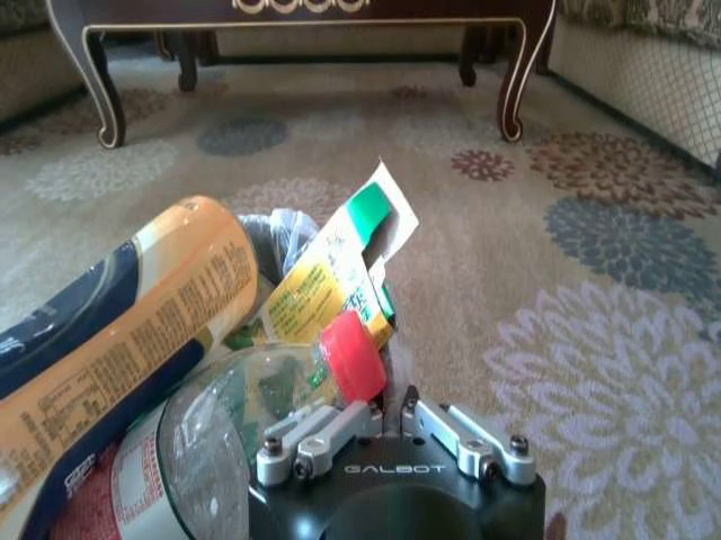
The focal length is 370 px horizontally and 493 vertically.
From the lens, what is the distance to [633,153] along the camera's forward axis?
1.288m

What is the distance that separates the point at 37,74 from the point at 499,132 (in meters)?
1.989

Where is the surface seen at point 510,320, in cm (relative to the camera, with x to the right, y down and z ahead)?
(29.1, 6.5, 72.6)

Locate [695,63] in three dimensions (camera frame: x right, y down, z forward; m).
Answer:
(1.031, -0.497, 1.139)

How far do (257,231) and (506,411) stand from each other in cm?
49.8

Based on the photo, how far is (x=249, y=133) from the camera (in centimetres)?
150.5

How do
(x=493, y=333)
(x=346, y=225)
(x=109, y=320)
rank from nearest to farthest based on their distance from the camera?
(x=109, y=320)
(x=346, y=225)
(x=493, y=333)

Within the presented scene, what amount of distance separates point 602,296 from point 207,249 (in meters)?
0.822

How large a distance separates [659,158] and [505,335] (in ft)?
3.352

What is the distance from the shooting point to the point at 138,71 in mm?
2326

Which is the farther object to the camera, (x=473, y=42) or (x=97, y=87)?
(x=473, y=42)

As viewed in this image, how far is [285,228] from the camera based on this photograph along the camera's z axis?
23.8cm

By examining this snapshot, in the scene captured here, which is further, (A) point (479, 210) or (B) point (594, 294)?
(A) point (479, 210)

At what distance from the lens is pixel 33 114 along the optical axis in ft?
5.273

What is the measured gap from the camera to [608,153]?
1.291 meters

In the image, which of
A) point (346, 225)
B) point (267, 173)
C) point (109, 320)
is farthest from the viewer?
point (267, 173)

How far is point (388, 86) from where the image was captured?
1977 millimetres

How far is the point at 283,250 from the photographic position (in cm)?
23.6

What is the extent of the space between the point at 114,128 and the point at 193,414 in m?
1.572

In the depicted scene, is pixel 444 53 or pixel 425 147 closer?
pixel 425 147

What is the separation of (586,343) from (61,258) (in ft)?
3.968

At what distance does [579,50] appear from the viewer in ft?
5.617

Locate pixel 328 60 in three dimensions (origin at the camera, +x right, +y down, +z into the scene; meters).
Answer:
(-0.232, -1.054, 2.380)
